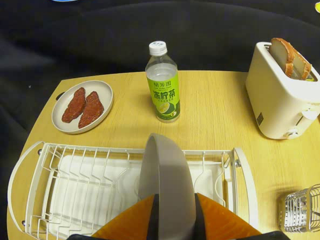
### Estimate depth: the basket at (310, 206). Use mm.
~163 mm.

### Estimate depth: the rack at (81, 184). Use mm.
~331 mm.

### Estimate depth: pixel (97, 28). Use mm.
~461 mm.

